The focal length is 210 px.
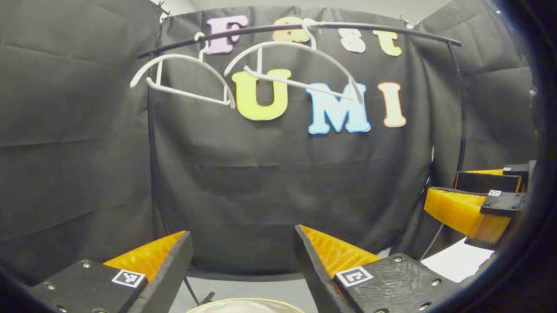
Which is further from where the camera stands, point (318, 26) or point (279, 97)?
point (279, 97)

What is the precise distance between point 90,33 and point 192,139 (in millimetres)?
838

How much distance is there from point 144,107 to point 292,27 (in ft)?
2.987

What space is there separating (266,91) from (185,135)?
0.486 m

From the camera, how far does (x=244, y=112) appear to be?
3.224 ft

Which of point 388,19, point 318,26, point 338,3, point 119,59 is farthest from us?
point 338,3

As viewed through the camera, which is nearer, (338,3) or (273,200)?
(273,200)

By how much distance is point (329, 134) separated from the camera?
38.20 inches

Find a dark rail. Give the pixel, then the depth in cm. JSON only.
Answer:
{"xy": [372, 27], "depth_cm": 35.7}

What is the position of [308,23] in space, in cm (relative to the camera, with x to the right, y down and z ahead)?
(8.8, -34.3, 36.9)

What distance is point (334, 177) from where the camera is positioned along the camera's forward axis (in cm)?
96.1

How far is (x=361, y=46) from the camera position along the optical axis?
0.972 meters

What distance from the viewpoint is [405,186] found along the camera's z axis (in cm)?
93.2

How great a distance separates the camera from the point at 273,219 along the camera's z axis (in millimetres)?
969

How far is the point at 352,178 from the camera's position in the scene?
0.956 m

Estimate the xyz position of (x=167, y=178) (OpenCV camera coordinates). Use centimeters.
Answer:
(-55.1, 14.5, 90.4)

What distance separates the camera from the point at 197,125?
0.938 meters

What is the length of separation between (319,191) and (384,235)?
51.9cm
